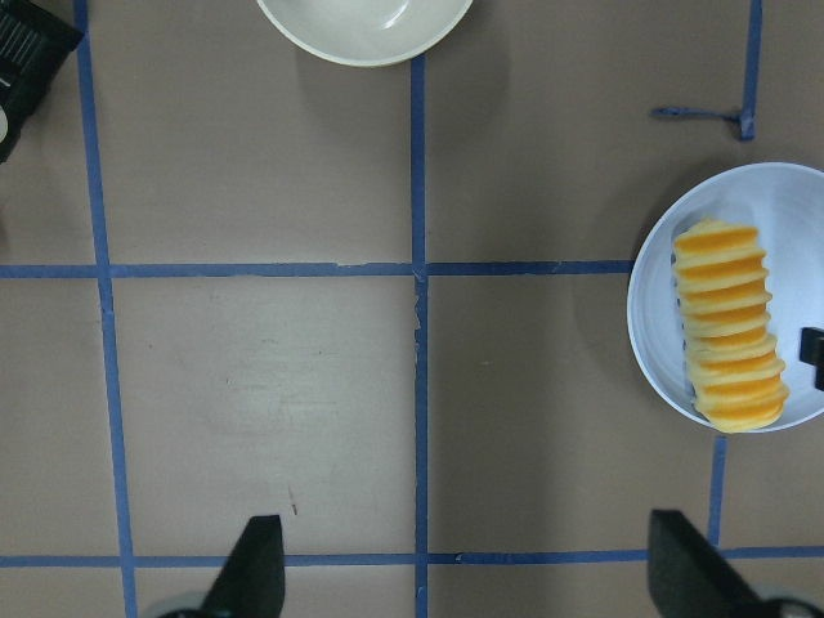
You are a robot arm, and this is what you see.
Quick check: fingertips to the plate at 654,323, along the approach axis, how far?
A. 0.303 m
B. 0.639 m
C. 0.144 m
A
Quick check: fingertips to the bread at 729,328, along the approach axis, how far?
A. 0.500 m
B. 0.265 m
B
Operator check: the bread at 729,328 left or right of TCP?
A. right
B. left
A
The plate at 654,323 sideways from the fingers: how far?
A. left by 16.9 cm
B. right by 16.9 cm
B
